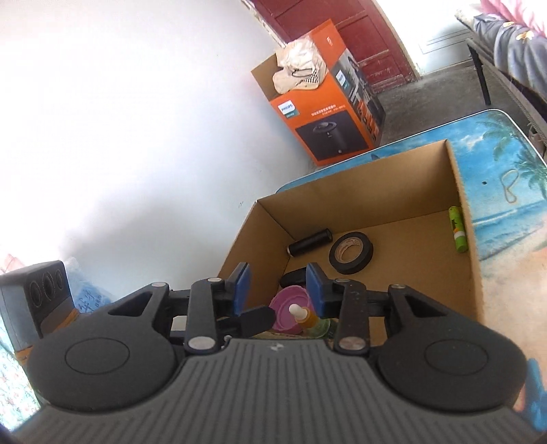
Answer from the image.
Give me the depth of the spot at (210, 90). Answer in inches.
47.5 inches
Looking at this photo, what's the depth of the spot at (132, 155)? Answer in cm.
87.1 centimeters
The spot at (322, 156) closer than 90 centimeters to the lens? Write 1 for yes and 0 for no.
0
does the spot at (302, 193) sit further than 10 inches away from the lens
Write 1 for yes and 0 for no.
1
